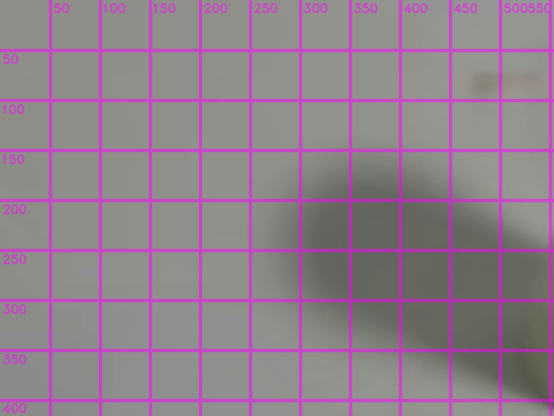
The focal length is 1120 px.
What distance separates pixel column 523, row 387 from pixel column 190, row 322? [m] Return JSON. {"estimate_m": 0.108}
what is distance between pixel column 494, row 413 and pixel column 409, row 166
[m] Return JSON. {"estimate_m": 0.100}
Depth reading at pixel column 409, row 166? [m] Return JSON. {"estimate_m": 0.421}
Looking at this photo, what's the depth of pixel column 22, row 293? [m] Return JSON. {"estimate_m": 0.375}
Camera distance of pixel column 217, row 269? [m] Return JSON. {"estimate_m": 0.387}
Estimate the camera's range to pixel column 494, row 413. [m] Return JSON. {"estimate_m": 0.363}
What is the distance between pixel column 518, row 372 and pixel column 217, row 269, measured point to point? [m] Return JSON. {"estimate_m": 0.103}
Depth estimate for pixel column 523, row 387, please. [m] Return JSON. {"estimate_m": 0.370}
